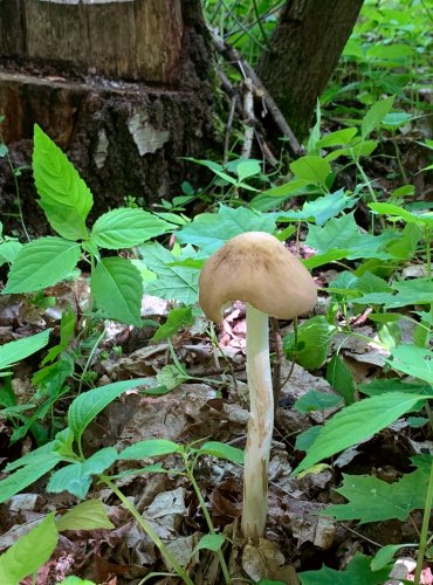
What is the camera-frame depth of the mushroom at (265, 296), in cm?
30.3
